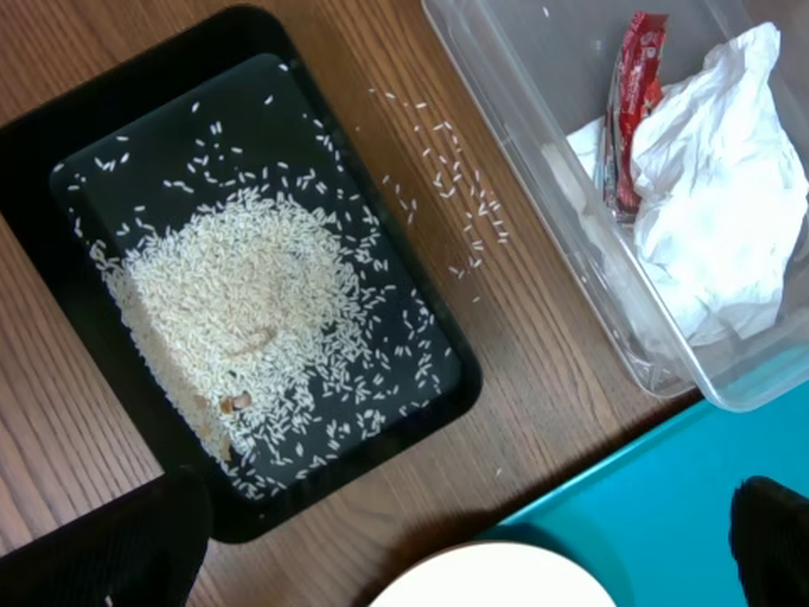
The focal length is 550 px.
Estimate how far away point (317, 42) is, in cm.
34.9
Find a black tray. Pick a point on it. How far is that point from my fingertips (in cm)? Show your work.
Where the fingertips would meet: pixel (469, 500), depth ≈ 9.5 cm
Black tray: pixel (64, 132), depth ≈ 32.6 cm
Forward = object depth - fingertip depth = 32.6 - 9.5 = 23.1 cm
Right of the fingertips ≈ -24.6 cm
Down from the fingertips ≈ -13.8 cm
Total distance = sqrt(forward^2 + right^2 + down^2) = sqrt(23.1^2 + (-24.6)^2 + (-13.8)^2) = 36.5 cm
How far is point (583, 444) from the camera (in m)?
0.369
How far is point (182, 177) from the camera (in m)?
0.341
